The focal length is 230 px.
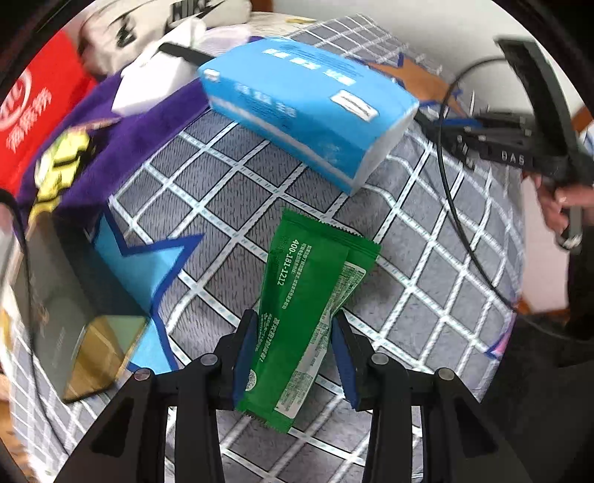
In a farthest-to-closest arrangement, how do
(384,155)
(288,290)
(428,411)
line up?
(384,155), (288,290), (428,411)

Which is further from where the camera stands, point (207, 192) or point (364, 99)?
point (207, 192)

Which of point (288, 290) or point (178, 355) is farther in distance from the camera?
point (178, 355)

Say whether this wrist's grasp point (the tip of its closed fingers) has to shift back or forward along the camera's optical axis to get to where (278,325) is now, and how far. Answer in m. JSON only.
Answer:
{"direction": "back", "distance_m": 0.020}

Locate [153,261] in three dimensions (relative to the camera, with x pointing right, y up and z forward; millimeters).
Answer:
(-103, -2, 146)

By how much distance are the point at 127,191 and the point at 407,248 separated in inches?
9.43

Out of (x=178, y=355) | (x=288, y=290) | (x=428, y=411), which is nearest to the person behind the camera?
(x=428, y=411)

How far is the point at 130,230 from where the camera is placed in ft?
0.496

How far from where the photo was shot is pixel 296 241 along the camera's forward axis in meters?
0.109

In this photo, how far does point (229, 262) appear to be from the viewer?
0.481 feet

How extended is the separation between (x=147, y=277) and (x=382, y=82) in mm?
224

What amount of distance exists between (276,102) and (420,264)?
5.95 inches

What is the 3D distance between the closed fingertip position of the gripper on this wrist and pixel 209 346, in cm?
5.7

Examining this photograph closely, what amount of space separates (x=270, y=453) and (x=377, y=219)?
184mm

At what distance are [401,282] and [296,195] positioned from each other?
0.096 metres

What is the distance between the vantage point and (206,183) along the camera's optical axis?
0.163 metres

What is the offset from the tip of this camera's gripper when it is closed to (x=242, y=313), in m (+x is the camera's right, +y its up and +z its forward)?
(-0.032, 0.001, 0.007)

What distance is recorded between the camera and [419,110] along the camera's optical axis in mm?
182

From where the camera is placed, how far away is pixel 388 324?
13.9cm

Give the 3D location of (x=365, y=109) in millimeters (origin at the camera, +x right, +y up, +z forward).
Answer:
(43, 90, 112)

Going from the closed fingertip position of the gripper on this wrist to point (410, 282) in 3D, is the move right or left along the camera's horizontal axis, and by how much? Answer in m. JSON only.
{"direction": "right", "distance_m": 0.083}

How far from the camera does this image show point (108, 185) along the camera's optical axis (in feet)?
0.473

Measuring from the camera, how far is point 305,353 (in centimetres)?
10.6

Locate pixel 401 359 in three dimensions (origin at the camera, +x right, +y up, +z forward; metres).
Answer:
(0.074, -0.070, 0.133)

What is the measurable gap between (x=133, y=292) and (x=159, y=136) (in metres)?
0.135

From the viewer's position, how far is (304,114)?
118 millimetres

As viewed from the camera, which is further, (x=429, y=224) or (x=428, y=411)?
(x=429, y=224)
